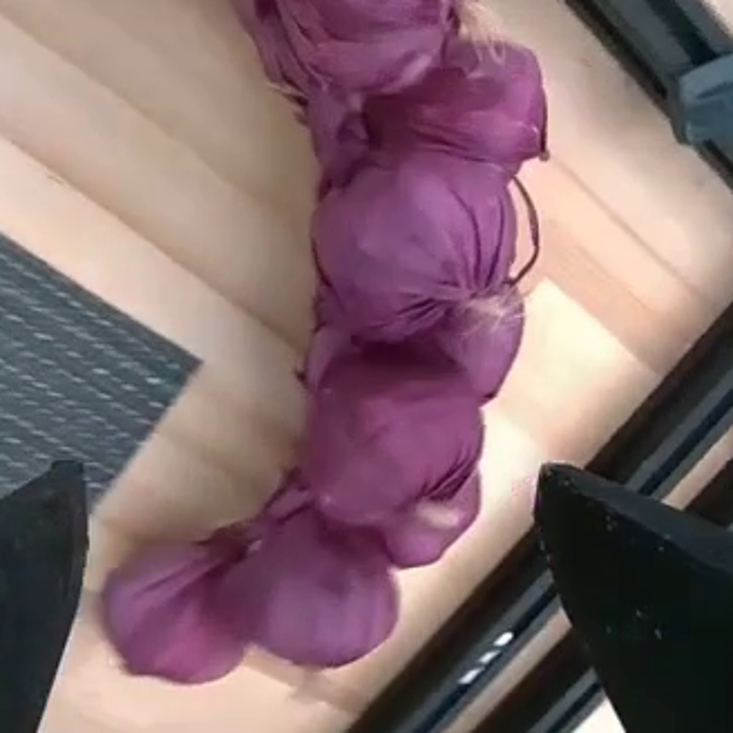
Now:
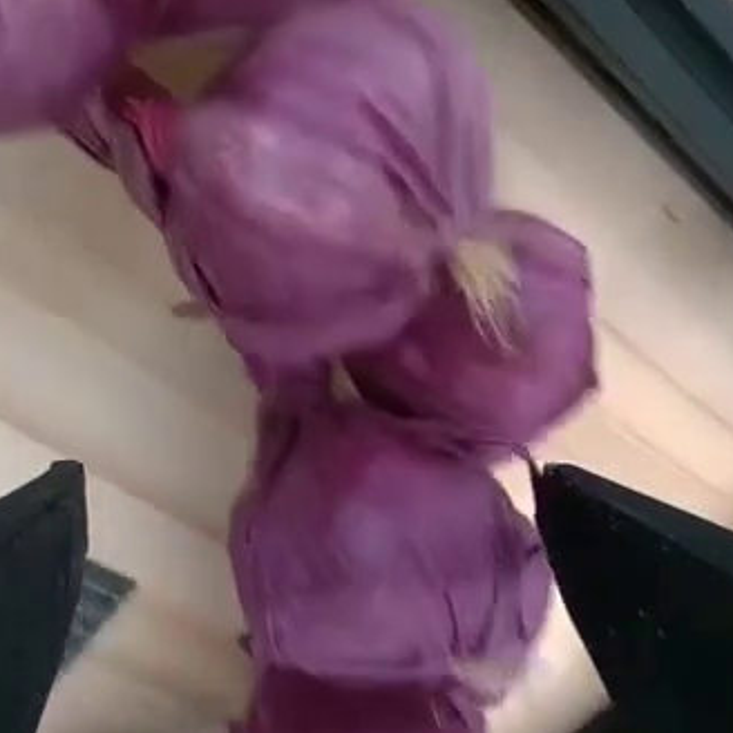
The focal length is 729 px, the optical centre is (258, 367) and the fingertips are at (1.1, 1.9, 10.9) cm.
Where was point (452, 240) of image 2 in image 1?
out of view
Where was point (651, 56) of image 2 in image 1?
out of view
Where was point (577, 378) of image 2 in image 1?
[532, 133]
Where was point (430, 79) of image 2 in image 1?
out of view
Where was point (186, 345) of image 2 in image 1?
[259, 158]
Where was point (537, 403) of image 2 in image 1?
[508, 138]
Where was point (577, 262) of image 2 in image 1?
[529, 59]
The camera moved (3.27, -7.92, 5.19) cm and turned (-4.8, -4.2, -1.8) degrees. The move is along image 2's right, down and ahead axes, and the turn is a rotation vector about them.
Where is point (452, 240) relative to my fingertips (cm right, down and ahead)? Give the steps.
Same point in image 1: out of view, so can't triangulate
Depth ≈ 9.9 cm
Right of the camera = (x - centre x) * depth / focal length = (452 - 258) * 9.9 / 729 = 2.6 cm
Down from the camera = (y - centre y) * depth / focal length = (240 - 367) * 9.9 / 729 = -1.7 cm
From the fingertips = (right, down, depth) - fingertips = (2.6, -1.7, 9.9) - (1.1, 1.9, 10.9) = (1.5, -3.6, -1.0) cm
Between the fingers? no
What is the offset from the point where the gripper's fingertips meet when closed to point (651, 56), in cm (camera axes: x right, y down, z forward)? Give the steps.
Same point in image 1: out of view, so can't triangulate
Depth ≈ 15.0 cm
Right of the camera ≈ 8.2 cm
Down from the camera ≈ -6.5 cm
From the fingertips = (right, down, depth) - fingertips = (8.2, -6.5, 15.0) - (1.1, 1.9, 10.9) = (7.1, -8.4, 4.1) cm
Between the fingers? no
